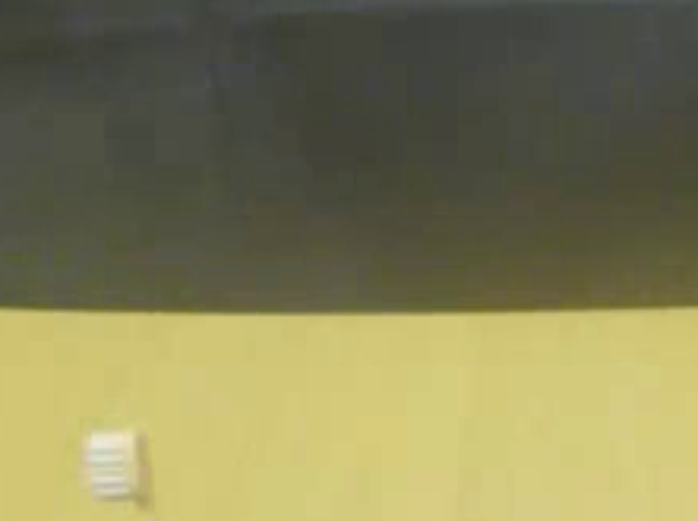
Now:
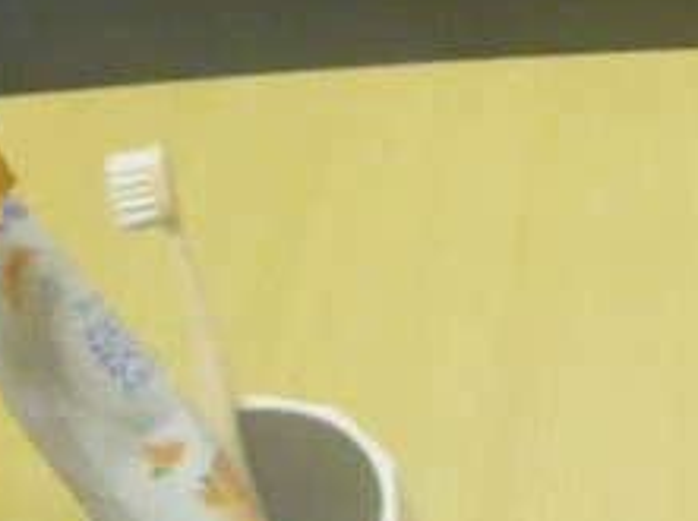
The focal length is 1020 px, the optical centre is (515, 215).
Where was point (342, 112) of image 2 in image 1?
[297, 354]
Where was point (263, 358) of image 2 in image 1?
out of view
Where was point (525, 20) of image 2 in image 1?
[476, 270]
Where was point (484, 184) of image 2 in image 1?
[429, 438]
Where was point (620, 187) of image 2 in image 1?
[558, 446]
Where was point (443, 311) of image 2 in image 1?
out of view
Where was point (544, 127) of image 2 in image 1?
[489, 382]
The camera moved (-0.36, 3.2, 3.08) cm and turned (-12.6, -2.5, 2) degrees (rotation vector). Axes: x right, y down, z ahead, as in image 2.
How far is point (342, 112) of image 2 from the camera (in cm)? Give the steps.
Same point in image 1: (297, 354)
Lens distortion: too large to triangulate
Depth: about 56.7 cm
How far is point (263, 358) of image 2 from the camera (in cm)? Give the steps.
Same point in image 1: out of view, so can't triangulate
Depth: about 40.3 cm
